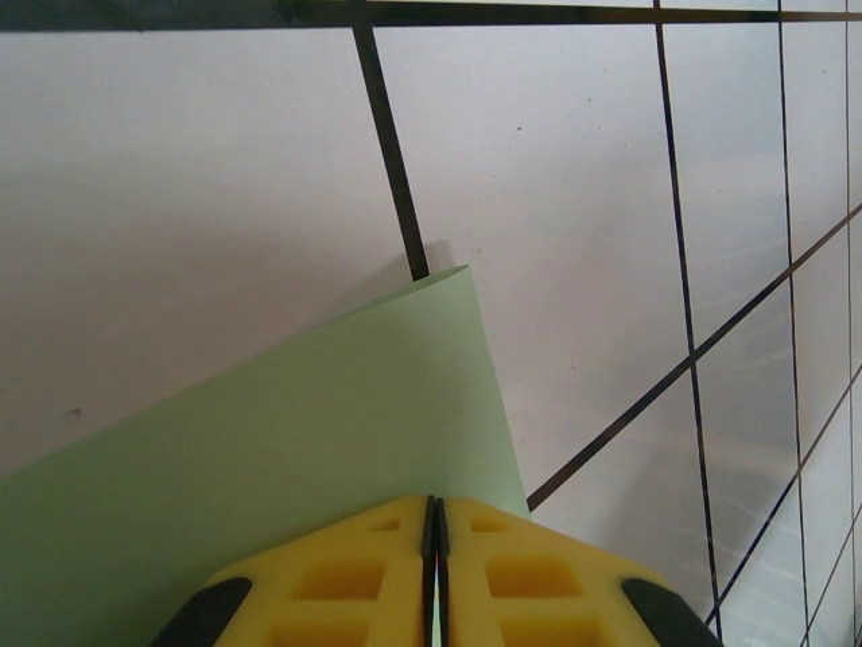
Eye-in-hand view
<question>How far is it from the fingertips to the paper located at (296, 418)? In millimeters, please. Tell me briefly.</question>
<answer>Approximately 34 mm.</answer>
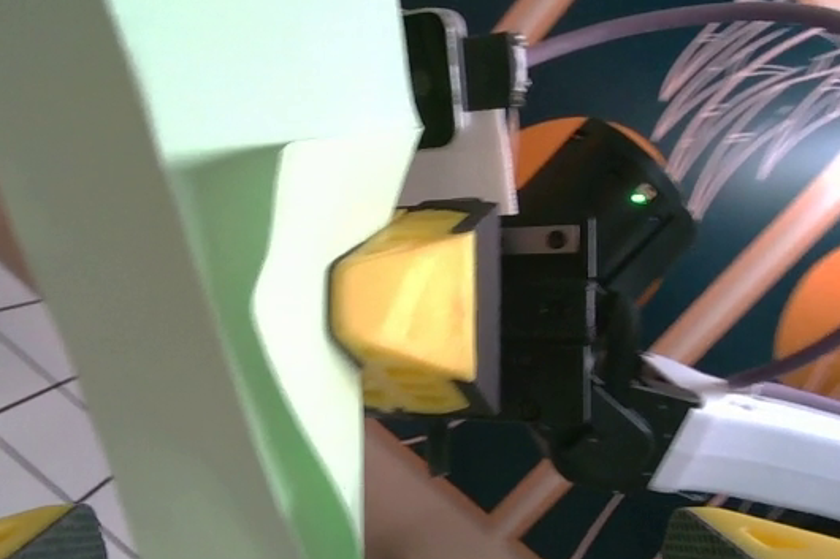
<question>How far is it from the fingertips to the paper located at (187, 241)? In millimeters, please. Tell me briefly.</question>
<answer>Approximately 54 mm.</answer>
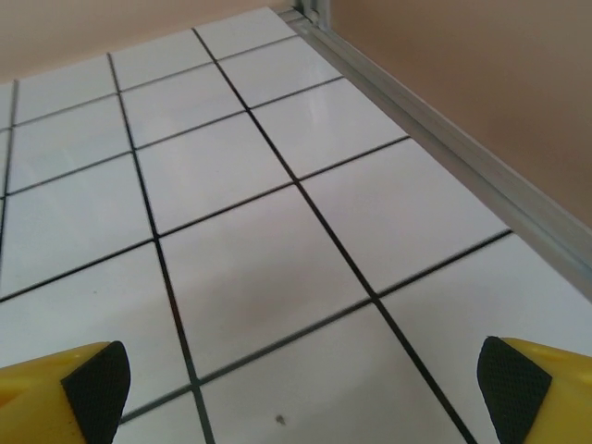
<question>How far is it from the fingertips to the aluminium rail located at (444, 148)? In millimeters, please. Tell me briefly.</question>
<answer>Approximately 217 mm.</answer>
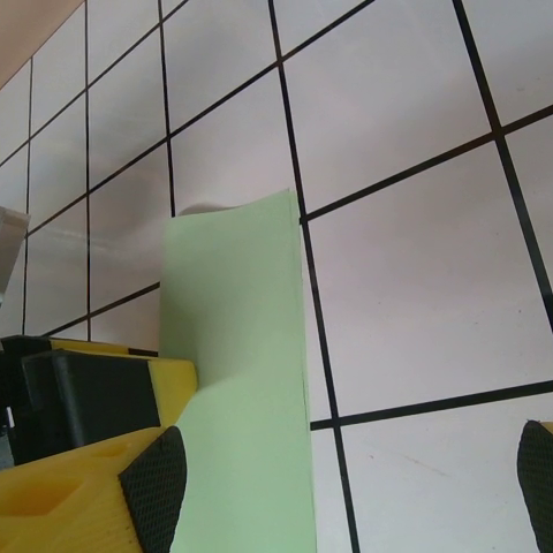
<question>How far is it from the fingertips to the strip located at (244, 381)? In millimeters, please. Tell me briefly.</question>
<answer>Approximately 154 mm.</answer>
